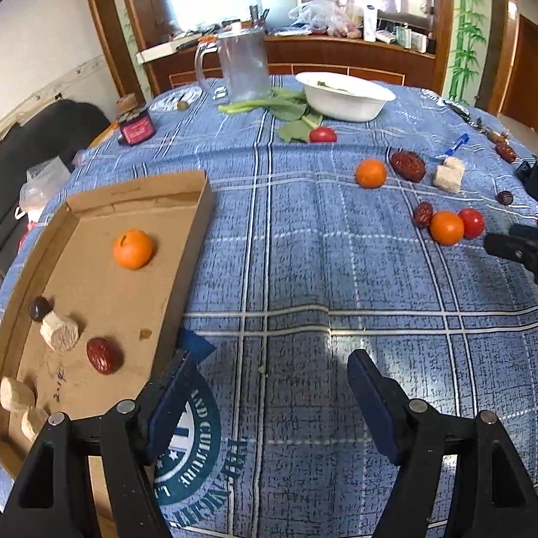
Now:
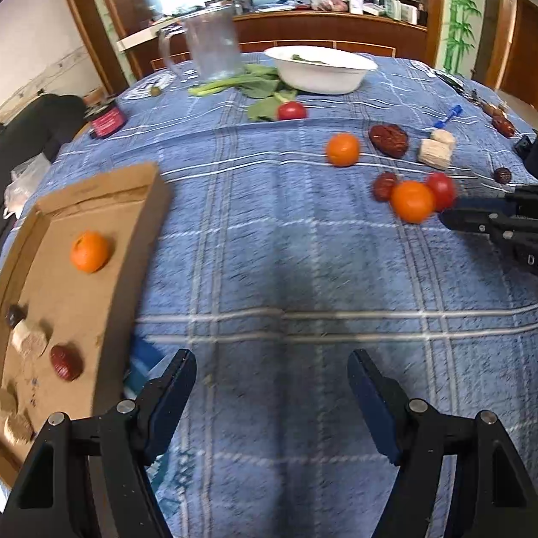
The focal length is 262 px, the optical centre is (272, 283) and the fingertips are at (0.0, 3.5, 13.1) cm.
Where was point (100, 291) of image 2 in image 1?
[145, 287]
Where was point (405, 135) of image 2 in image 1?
[422, 162]
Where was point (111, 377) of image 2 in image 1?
[163, 368]
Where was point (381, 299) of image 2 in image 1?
[410, 300]
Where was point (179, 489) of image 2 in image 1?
[228, 479]
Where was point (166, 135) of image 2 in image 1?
[204, 148]
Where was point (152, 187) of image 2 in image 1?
[203, 193]
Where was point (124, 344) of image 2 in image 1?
[174, 337]
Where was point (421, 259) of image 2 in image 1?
[440, 268]
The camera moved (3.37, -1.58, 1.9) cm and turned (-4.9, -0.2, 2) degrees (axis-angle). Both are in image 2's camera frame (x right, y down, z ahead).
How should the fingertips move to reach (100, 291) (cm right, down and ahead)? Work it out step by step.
Match in image 1: (145, 287)
Lens distortion: too large to triangulate
Depth: about 18.1 cm
Right of the camera: about -14.0 cm
Down from the camera: about 0.7 cm
Offset = (right, down, depth) - fingertips = (-14.0, 0.7, 18.1) - (0.0, 3.5, 13.1) = (-14.0, -2.8, 5.0) cm
Between the fingers? no
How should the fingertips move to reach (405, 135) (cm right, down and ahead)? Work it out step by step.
Match in image 1: (422, 162)
Lens distortion: too large to triangulate
Depth: about 20.7 cm
Right of the camera: about 13.3 cm
Down from the camera: about -14.7 cm
Offset = (right, down, depth) - fingertips = (13.3, -14.7, 20.7) - (0.0, 3.5, 13.1) = (13.3, -18.2, 7.6) cm
Between the fingers? no
